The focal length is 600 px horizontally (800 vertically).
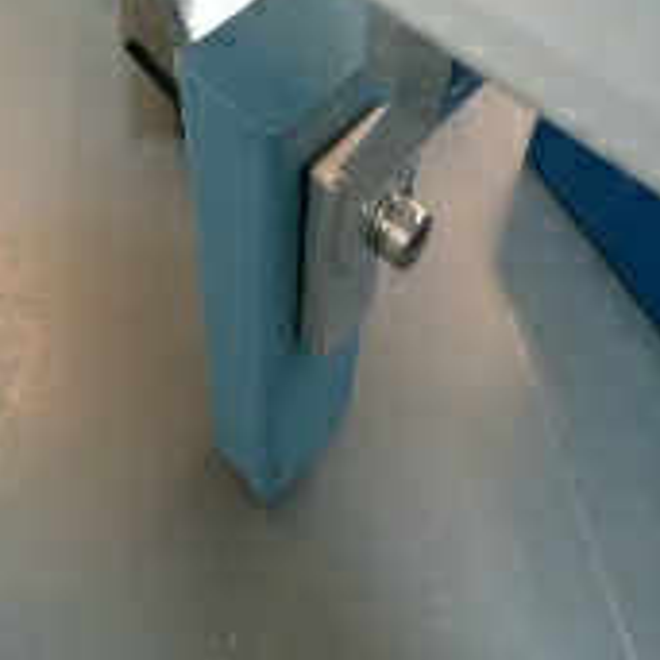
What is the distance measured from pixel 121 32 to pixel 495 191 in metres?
0.154

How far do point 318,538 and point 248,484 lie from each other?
0.93 inches

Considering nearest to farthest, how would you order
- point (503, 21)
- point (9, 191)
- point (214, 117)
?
point (503, 21)
point (214, 117)
point (9, 191)

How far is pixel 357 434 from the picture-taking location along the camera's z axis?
0.193 meters

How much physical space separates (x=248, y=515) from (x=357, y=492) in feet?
0.109

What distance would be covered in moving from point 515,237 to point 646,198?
0.142 ft

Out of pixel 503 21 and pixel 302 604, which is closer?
pixel 503 21

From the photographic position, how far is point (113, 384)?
19.2cm

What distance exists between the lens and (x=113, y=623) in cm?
15.6

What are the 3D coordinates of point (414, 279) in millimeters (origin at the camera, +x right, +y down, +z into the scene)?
(30, -13, 227)

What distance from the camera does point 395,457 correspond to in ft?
0.625

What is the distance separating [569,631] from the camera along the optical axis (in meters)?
0.170

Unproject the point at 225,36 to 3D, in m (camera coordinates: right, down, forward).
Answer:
(-0.021, -0.044, 0.121)

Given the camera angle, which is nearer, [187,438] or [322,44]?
[322,44]

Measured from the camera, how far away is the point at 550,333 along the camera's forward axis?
221mm

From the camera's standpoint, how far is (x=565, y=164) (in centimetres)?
24.8

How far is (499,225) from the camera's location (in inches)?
9.64

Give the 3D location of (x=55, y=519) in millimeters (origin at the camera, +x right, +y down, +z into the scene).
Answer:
(-81, 42, 168)

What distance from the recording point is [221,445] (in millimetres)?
176

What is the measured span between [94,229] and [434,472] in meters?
0.142

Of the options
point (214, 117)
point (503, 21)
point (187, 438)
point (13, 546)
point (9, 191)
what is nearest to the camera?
point (503, 21)

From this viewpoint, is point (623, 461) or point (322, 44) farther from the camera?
point (623, 461)

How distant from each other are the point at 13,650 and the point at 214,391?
77 mm
